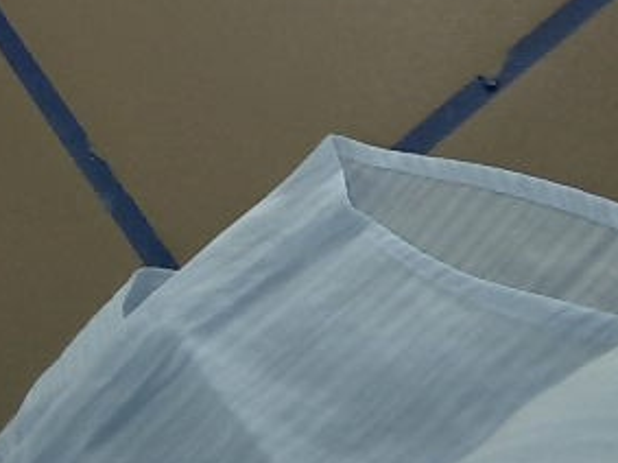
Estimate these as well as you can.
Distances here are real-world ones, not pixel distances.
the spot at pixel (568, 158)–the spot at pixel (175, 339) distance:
14.0cm
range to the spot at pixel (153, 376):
33.8cm
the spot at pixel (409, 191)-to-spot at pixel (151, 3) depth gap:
6.4cm
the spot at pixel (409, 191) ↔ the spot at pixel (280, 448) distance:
9.1cm
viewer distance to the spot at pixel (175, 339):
34.0cm
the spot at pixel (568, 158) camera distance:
32.1cm
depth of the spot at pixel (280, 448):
31.8cm
